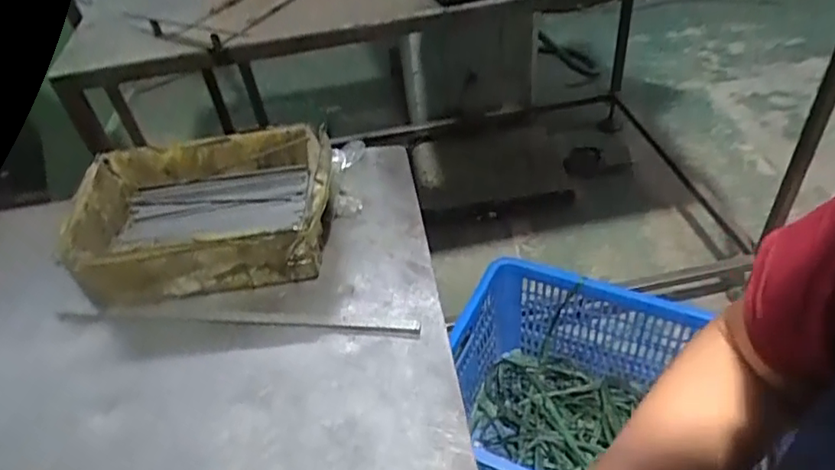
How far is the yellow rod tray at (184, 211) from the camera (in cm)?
62.0
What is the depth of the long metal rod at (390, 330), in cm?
55.8
